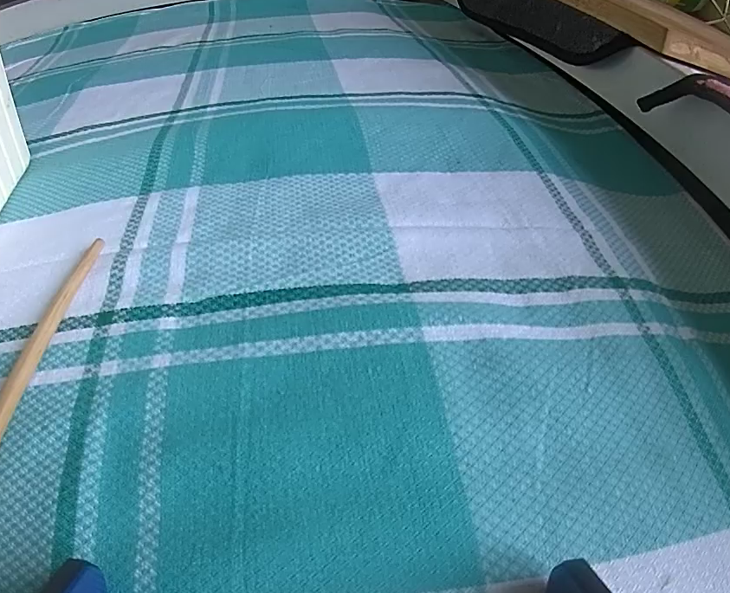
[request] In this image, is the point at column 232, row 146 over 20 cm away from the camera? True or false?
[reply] True.
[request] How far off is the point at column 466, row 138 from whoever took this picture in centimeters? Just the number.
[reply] 26.2
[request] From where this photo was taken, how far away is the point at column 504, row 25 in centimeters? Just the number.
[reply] 40.6
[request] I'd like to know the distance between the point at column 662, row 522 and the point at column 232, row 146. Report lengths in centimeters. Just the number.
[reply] 23.0
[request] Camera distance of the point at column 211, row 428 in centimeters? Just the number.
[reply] 12.8
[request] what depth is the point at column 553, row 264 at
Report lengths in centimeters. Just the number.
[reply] 18.8
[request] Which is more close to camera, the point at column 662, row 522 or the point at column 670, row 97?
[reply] point at column 662, row 522
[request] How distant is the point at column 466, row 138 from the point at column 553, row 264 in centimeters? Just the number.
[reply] 10.2
